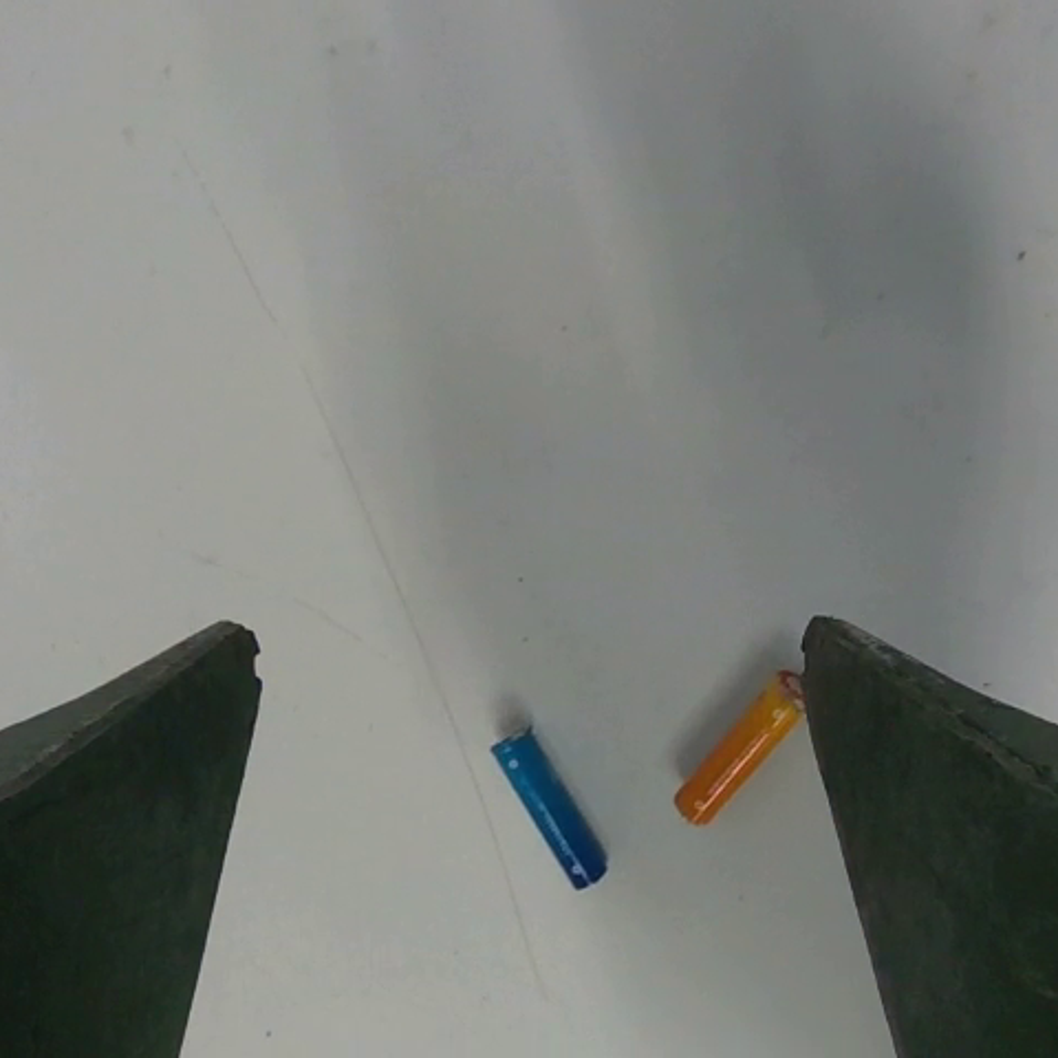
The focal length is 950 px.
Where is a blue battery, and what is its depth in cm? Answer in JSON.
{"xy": [521, 759], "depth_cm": 24.3}
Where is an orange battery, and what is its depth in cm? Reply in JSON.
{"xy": [774, 710], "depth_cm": 20.8}
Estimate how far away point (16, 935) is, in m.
0.080
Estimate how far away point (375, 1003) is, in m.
0.294
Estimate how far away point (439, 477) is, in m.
0.247
